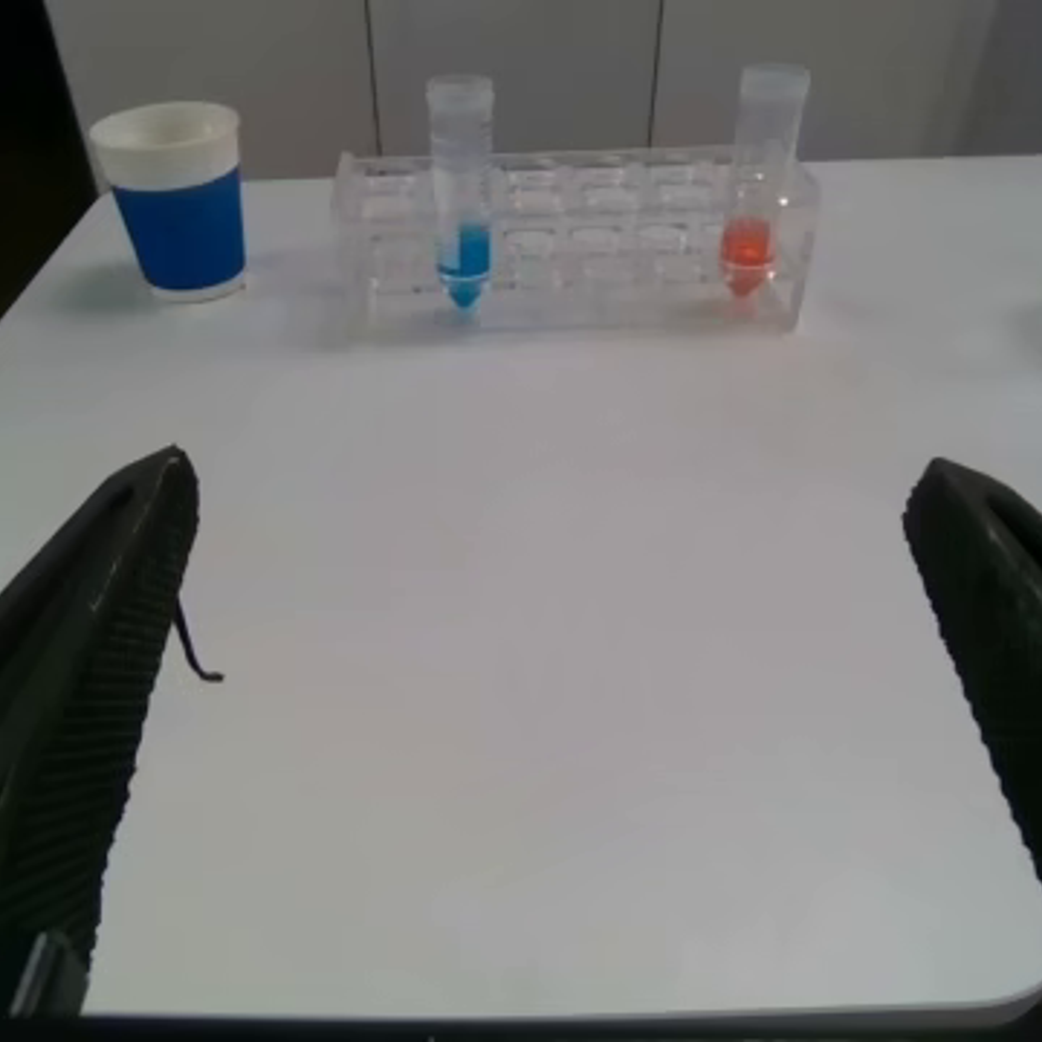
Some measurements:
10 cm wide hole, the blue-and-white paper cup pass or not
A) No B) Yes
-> B
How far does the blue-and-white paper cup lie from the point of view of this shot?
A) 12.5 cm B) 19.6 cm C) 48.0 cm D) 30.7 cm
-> C
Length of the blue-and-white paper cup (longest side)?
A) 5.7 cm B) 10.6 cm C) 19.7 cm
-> B
